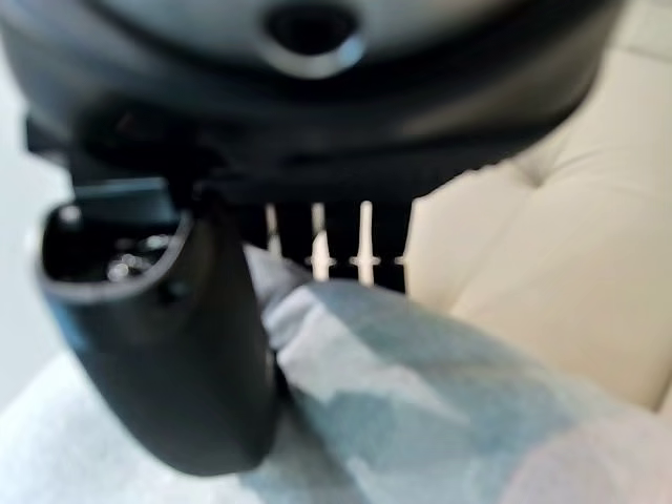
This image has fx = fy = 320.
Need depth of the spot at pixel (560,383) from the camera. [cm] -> 11.0
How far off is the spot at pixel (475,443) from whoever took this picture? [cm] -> 9.7
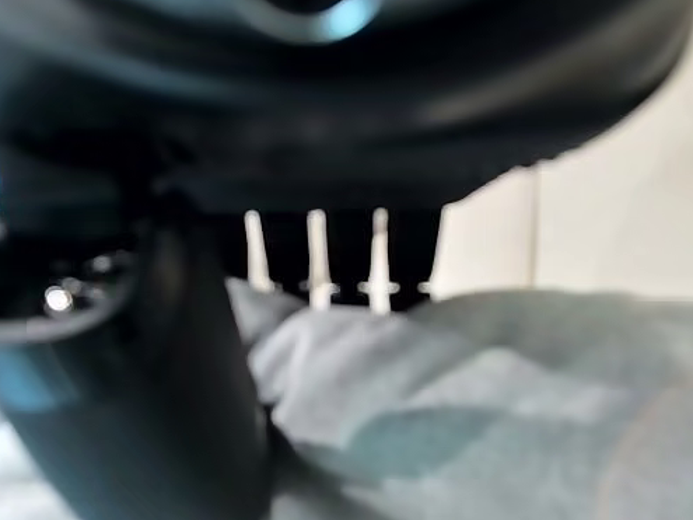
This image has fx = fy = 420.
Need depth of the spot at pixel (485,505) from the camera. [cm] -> 9.1
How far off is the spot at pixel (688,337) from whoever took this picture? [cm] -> 10.3
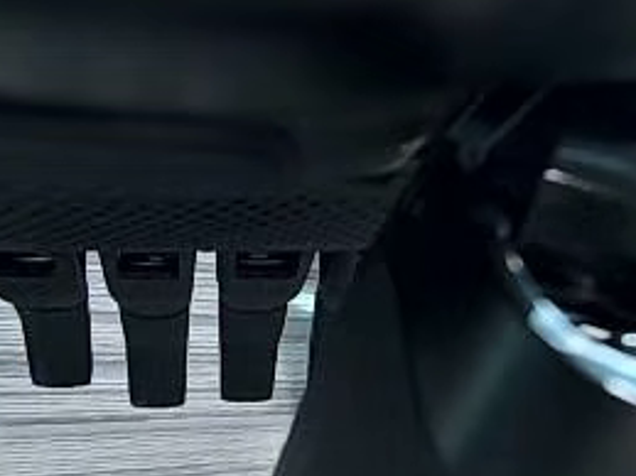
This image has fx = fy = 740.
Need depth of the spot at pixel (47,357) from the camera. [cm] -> 15.4
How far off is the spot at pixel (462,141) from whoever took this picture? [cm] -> 6.8
